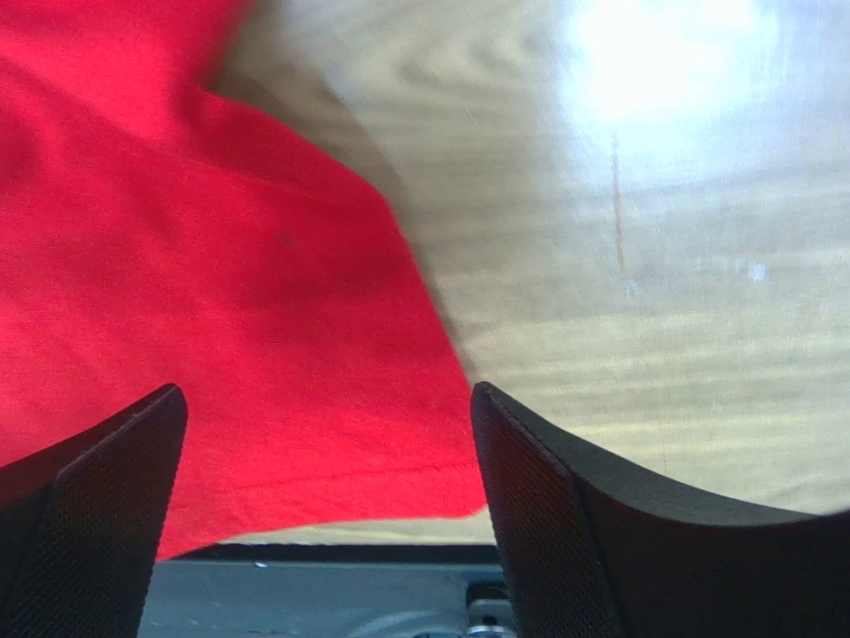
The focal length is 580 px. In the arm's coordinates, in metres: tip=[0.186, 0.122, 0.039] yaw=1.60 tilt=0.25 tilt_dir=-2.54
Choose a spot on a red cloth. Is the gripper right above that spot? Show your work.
Red cloth: pixel (72, 237)
Where the gripper would land: (345, 324)
Offset right in the image ≈ -0.079 m
Offset up in the image ≈ 0.026 m
Image right, in the arm's axes = (cos(yaw), sin(yaw)) = (cos(1.60), sin(1.60)) = (-0.029, 1.000)
Image up, in the arm's axes = (-sin(yaw), cos(yaw)) = (-1.000, -0.029)
Move = offset right * image right + offset up * image up = -0.079 * (-0.029, 1.000) + 0.026 * (-1.000, -0.029) = (-0.024, -0.080) m
Goal = tip + move = (0.186, 0.122) + (-0.024, -0.080) = (0.162, 0.042) m
Length of the move = sqrt((-0.024)^2 + (-0.080)^2) = 0.084 m
Lined up (within 0.02 m)? 0.084 >= 0.02, so no
